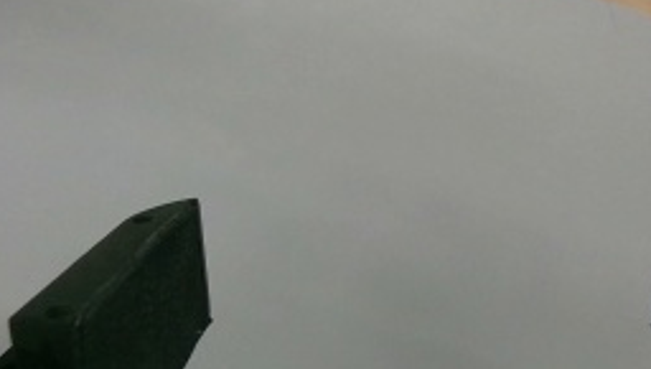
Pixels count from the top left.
Input: is point x=377, y=29 behind point x=481, y=281 depth-wise
Output: Yep
Input: is point x=342, y=357 behind point x=494, y=13 depth-wise
Output: Nope
Input: is point x=583, y=235 behind point x=446, y=362 depth-wise
Output: Yep
Input: Please tell me the depth of point x=626, y=309 as seen from the camera. No need to be exact.
Output: About 19 centimeters
Input: Point x=583, y=235 from point x=342, y=357, distance? No need to be exact.
Output: About 11 centimeters
